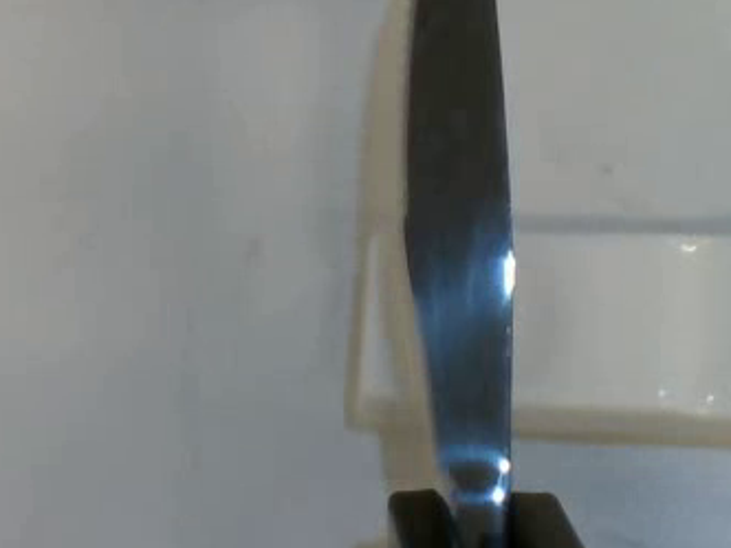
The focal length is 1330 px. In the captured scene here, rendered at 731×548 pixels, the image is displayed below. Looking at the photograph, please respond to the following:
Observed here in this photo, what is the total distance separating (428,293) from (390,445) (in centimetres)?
6.9

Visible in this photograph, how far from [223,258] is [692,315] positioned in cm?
8.6

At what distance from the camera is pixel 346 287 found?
0.816 ft

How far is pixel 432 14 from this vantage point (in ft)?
0.567

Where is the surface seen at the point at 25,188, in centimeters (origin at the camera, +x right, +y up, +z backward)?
(-6.8, 1.7, -26.3)

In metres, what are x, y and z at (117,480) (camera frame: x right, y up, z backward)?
(-0.045, -0.038, -0.240)

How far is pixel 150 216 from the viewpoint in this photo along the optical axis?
0.258 metres

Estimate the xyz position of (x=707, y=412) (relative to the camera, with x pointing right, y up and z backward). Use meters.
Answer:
(0.055, -0.023, -0.221)

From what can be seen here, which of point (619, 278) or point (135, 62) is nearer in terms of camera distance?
point (619, 278)

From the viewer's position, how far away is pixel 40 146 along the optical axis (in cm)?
26.6

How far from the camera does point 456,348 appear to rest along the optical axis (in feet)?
0.574

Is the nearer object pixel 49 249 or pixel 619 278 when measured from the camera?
pixel 619 278

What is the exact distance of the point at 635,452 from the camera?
0.232m

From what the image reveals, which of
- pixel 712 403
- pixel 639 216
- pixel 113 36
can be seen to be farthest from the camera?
pixel 113 36

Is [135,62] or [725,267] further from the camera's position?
[135,62]

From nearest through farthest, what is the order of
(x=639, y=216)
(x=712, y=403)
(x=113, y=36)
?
(x=712, y=403), (x=639, y=216), (x=113, y=36)

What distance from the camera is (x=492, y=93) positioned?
0.560ft

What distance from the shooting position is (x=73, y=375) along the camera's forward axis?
0.815 ft

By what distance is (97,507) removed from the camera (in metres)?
0.239

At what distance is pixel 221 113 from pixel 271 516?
0.082 metres

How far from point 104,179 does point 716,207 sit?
0.115 metres
